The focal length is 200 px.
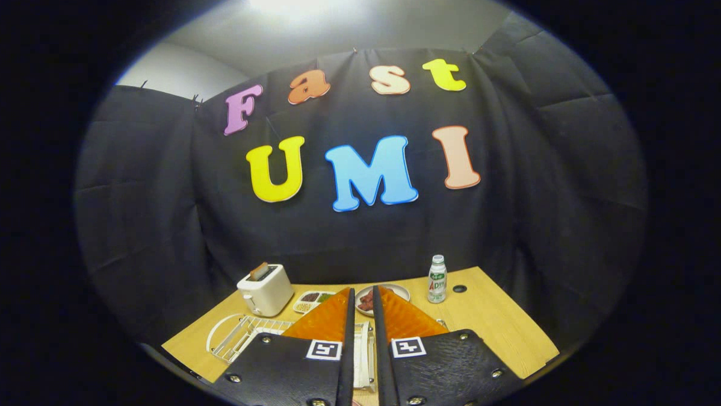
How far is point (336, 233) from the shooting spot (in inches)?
30.74

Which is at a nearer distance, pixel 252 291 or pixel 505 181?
pixel 252 291

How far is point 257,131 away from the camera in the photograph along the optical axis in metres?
0.778

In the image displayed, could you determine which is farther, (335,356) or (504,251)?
(504,251)

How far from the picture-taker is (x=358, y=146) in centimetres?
75.5

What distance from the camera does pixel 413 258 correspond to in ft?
2.513

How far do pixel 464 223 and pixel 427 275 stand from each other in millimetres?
304

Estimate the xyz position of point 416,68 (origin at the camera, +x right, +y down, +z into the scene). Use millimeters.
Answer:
(266, -760, 716)

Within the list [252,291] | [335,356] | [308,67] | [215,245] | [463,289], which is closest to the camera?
[335,356]

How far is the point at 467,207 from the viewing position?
738mm

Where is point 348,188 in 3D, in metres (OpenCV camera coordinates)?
(-0.046, -0.064, 0.767)

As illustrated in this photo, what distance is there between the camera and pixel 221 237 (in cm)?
82.2

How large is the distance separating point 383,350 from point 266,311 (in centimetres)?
64.9

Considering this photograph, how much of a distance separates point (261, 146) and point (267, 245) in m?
0.512

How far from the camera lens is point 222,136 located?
79.1cm

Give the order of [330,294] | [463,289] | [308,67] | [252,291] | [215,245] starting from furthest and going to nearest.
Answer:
1. [215,245]
2. [308,67]
3. [330,294]
4. [463,289]
5. [252,291]

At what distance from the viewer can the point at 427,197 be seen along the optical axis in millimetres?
749

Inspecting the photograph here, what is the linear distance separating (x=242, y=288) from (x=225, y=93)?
118.1 centimetres

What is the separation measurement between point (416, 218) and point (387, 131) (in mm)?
421

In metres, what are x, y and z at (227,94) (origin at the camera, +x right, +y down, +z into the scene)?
(-0.775, -0.736, 0.778)

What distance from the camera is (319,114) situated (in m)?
0.756

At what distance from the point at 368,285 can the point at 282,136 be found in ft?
2.684

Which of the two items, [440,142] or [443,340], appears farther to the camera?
[440,142]
